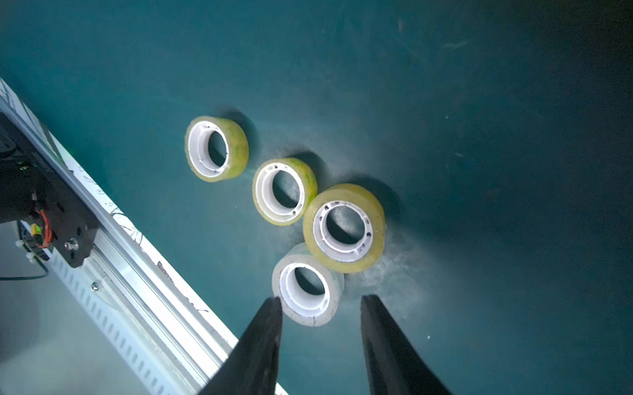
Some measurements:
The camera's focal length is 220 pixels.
If this photo were mirrored top-to-bottom, would the tape roll located at (212,171) appear on the left or right of the yellowish roll located at (346,258)?
Answer: Left.
If a scanner read the photo column by column starting from the right, which would it reach first: the yellowish roll located at (346,258) or the tape roll located at (212,171)?
Answer: The yellowish roll.
